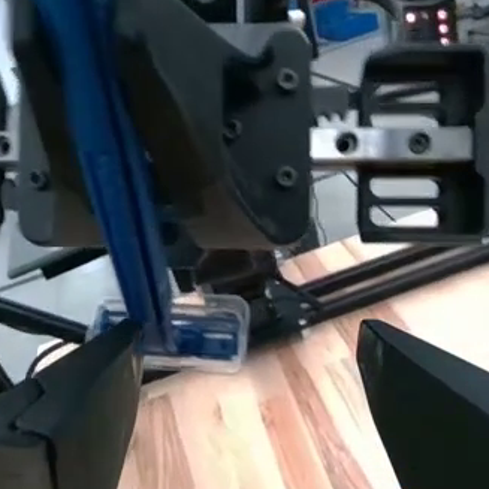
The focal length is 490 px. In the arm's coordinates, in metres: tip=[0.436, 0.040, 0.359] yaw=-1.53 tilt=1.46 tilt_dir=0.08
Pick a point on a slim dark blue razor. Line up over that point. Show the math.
Slim dark blue razor: at (118, 193)
Going straight down, the gripper lands at: (253, 337)
Error right in the image ≈ -0.015 m
Error up in the image ≈ -0.002 m
Image right, in the arm's axes = (cos(yaw), sin(yaw)) = (cos(-1.53), sin(-1.53)) = (0.041, -0.999)
Image up, in the arm's axes = (-sin(yaw), cos(yaw)) = (0.999, 0.041)
Move = error right × image right + error up × image up = -0.015 × (0.041, -0.999) + (-0.002) × (0.999, 0.041) = (-0.003, 0.015) m
Target = tip + move = (0.436, 0.040) + (-0.003, 0.015) = (0.433, 0.055) m
Length of the move = √((-0.003)² + 0.015²) = 0.015 m
Lined up before moving (within 0.02 m)? 0.015 < 0.02, so yes
